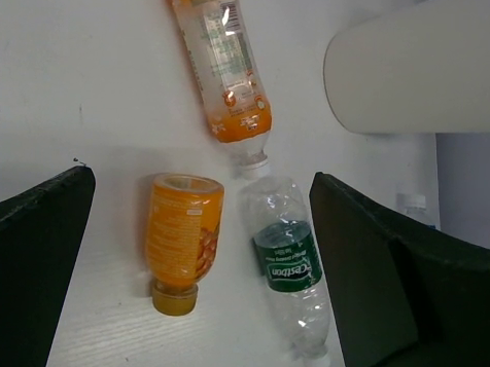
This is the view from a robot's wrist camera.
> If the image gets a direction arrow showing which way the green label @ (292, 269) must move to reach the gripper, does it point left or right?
left
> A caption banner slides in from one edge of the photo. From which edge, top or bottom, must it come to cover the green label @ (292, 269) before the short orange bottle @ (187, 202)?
bottom
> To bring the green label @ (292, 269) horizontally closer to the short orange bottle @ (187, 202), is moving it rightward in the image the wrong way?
yes
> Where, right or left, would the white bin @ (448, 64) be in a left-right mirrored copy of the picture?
left
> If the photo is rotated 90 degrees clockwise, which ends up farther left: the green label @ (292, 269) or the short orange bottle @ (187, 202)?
the green label
